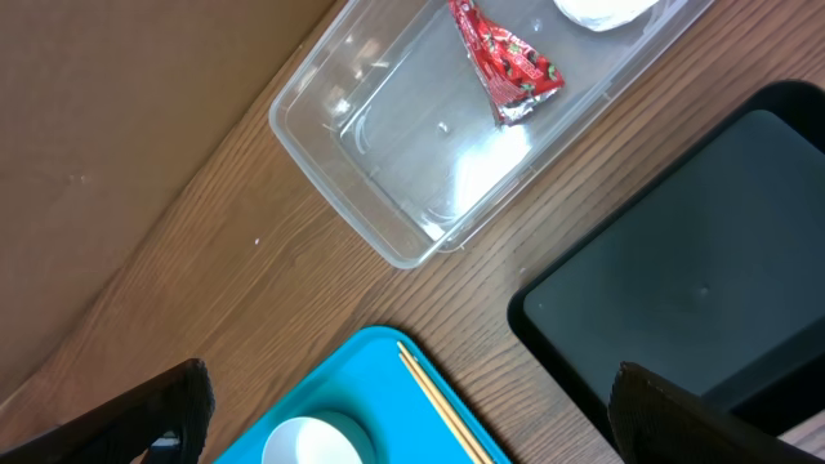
How far forward, along the gripper's axis, is the wooden chopstick at (x=456, y=425) from the tips of the jaws?
For the fingertips to be even with the wooden chopstick at (x=456, y=425), the arm must advance 21.5 centimetres.
How far forward, along the gripper's axis, is the red wrapper from the tips of the jaws?
For the fingertips to be even with the red wrapper, the arm must advance 31.2 centimetres.
I need to point straight at the red wrapper. How much left/right, how much up/down?
Relative to where the gripper currently aims, the red wrapper lies 9.4 centimetres right and 4.2 centimetres up.
To line the hand up with the wooden chopstick at (x=456, y=425), how far left or right, and how far up or down?
Aiming the tool tip at the wooden chopstick at (x=456, y=425) without moving forward requires 4.5 centimetres right and 26.6 centimetres down.
